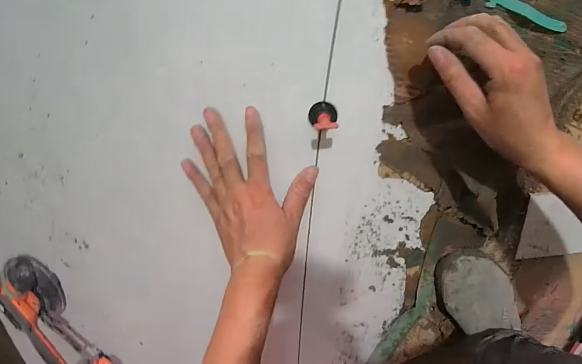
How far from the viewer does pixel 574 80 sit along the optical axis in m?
0.35

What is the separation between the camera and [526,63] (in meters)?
0.24

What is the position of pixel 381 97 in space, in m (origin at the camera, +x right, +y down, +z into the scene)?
(0.102, -0.099, 0.397)

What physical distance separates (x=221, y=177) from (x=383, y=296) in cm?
29.9

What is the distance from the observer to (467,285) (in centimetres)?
43.4

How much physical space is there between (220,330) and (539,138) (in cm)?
37.1

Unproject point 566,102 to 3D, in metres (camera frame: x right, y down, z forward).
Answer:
(0.353, -0.113, 0.361)

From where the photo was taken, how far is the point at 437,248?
1.524ft

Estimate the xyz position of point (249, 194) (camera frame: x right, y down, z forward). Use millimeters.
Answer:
(-47, 14, 414)

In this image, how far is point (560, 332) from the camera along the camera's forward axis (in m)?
0.54

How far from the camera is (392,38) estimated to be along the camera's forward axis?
1.206ft

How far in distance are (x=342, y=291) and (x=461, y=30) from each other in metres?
0.40

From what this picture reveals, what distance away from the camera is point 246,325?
358 millimetres

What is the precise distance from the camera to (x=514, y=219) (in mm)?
434

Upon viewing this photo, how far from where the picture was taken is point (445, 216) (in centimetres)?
43.9
